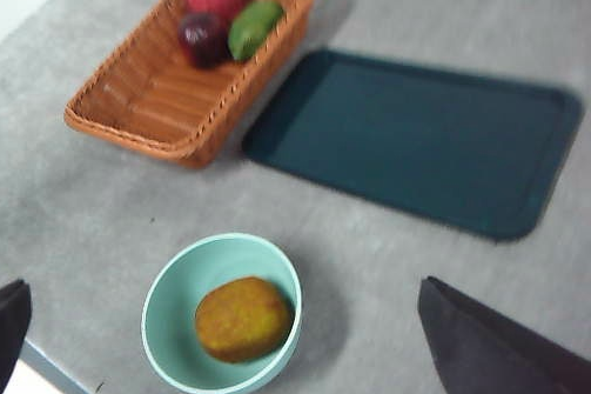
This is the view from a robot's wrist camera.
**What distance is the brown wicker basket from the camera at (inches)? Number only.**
24.2

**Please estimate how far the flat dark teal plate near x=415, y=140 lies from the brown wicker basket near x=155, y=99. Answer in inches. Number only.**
11.5

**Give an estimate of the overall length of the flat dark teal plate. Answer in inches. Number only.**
10.5

